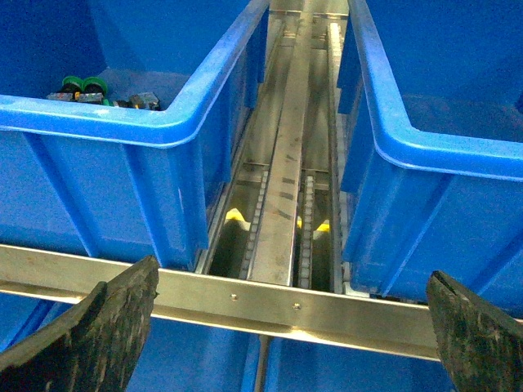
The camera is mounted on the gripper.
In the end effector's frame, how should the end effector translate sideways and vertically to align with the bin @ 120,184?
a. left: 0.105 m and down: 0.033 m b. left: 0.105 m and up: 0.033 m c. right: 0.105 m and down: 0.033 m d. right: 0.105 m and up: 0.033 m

a.

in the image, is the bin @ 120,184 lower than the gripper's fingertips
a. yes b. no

b.

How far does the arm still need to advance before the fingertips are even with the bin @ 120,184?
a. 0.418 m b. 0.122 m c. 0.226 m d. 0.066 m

b.

